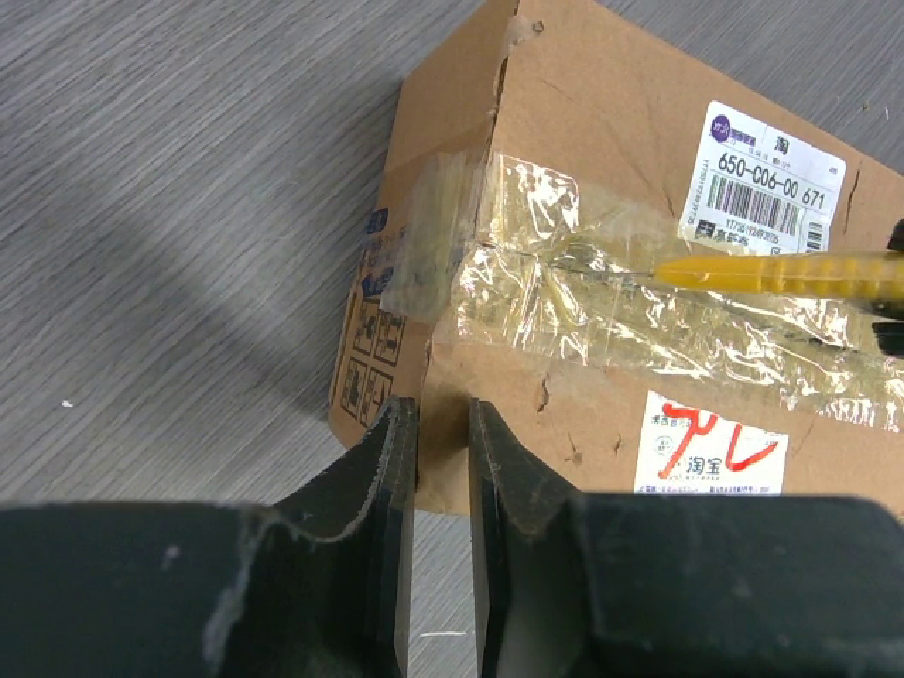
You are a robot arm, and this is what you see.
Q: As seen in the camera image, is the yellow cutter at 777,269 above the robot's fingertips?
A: yes
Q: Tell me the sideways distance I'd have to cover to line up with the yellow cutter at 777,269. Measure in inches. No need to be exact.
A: right 3 inches
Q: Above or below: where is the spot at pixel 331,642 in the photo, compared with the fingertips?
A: below
